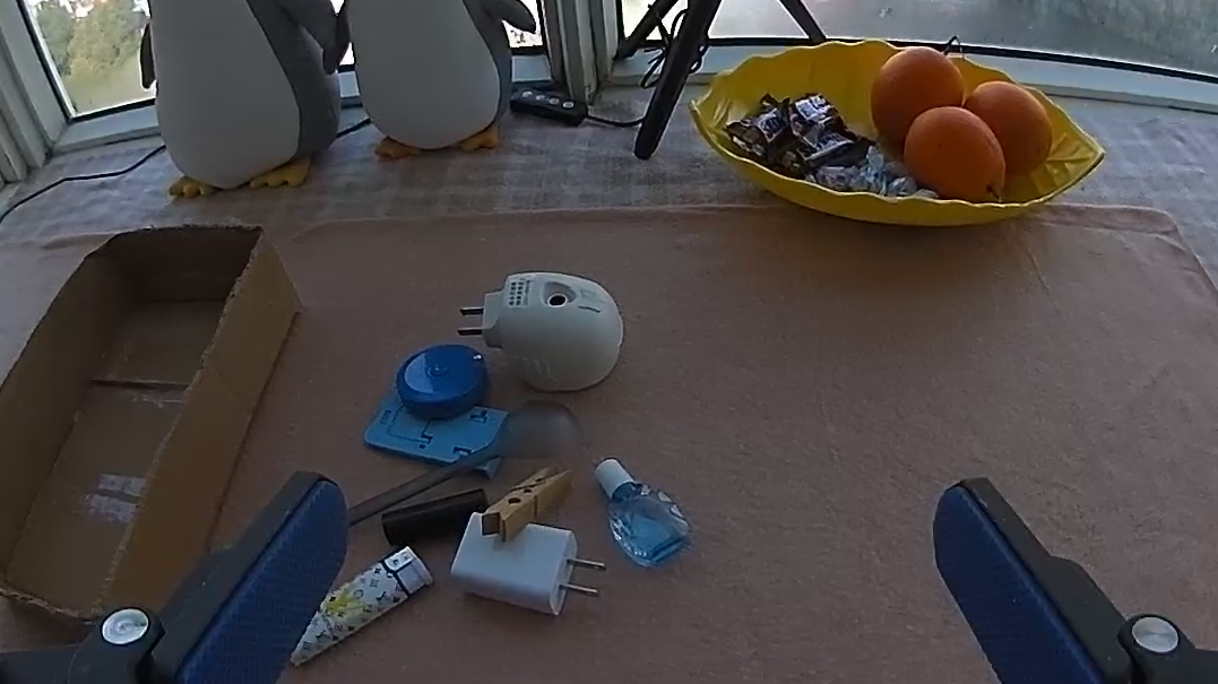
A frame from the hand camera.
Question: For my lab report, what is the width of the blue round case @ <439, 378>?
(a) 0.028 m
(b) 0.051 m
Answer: b

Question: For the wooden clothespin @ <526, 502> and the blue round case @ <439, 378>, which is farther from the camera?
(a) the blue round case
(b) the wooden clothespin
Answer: a

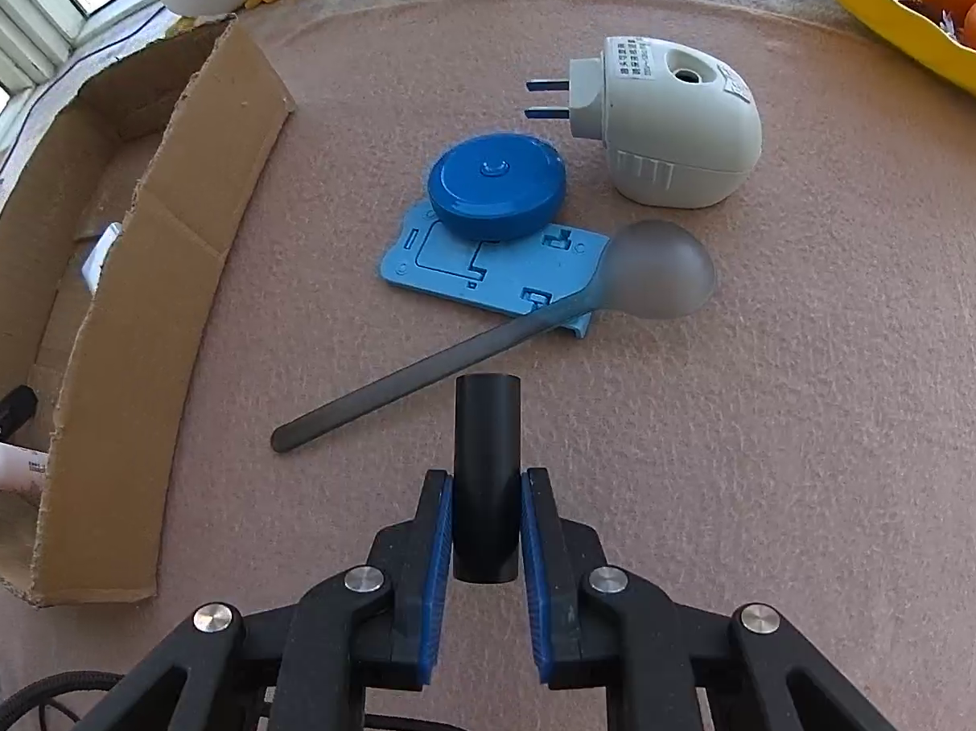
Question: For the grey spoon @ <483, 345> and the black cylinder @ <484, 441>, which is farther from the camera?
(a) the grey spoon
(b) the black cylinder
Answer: a

